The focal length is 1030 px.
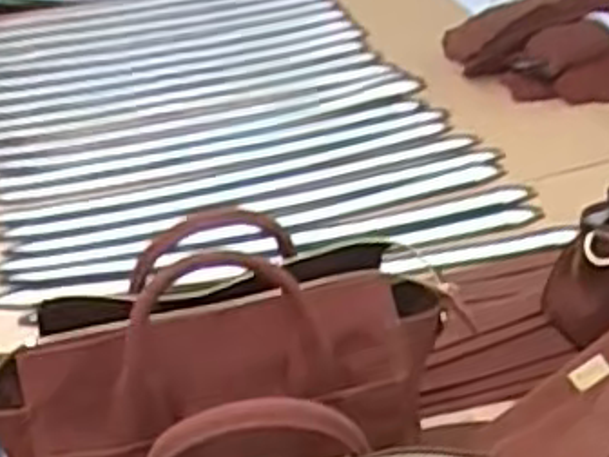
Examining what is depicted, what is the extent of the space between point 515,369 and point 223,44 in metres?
0.900

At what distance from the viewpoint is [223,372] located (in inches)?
25.06

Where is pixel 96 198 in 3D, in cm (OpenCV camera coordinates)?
(-23.3, -3.3, 116.6)

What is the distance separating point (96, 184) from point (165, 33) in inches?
19.85

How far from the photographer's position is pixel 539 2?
53.17 inches

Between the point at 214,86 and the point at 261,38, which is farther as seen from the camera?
the point at 261,38

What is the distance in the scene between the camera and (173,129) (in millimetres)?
1306

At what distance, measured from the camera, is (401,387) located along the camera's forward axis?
0.655 metres

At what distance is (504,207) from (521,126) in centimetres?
21.2

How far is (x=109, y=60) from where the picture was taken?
60.67 inches

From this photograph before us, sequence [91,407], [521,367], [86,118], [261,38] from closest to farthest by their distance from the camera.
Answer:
[91,407] → [521,367] → [86,118] → [261,38]

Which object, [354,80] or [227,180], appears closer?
[227,180]

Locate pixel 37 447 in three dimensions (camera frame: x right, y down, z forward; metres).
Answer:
(-0.153, 0.125, 0.588)

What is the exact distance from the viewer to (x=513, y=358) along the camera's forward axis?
88.0 centimetres

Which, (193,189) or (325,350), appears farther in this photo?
(193,189)

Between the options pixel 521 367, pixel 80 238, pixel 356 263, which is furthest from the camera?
pixel 80 238

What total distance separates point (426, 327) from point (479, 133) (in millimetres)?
641

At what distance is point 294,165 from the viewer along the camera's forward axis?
4.092 ft

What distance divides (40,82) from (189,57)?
0.839 feet

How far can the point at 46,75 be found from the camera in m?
1.452

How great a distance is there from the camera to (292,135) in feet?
4.074

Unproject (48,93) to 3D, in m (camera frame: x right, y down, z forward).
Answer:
(-0.350, -0.184, 1.423)

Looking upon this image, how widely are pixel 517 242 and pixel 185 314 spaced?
1.680 ft
